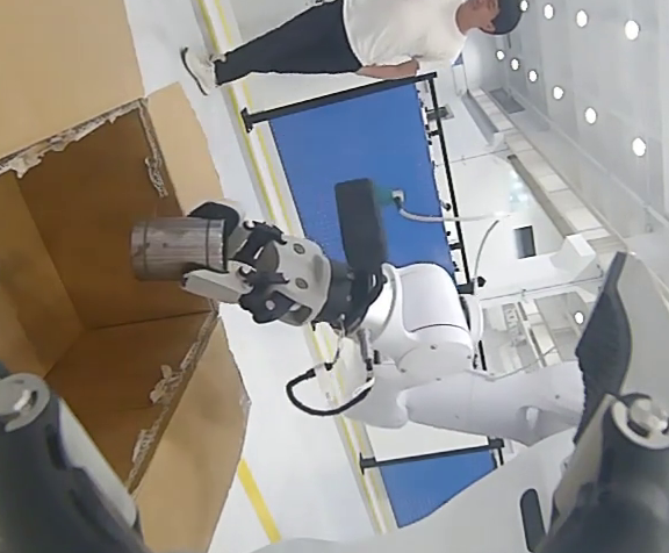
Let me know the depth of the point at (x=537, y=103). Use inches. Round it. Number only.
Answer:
253
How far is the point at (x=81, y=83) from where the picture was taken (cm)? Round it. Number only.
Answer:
38
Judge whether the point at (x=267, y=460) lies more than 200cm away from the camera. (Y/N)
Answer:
Y
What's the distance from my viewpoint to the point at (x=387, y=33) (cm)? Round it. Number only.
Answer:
234
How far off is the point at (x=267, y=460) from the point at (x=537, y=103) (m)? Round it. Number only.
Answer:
5.41
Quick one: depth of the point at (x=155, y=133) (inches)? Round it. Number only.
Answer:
20
